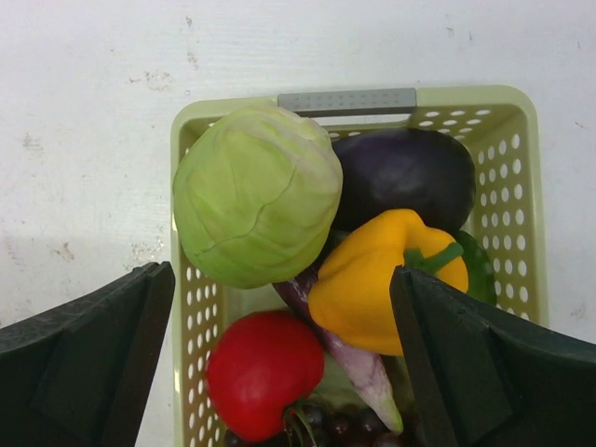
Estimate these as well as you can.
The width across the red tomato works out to 6 cm.
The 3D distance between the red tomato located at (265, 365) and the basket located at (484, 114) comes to 20 cm.
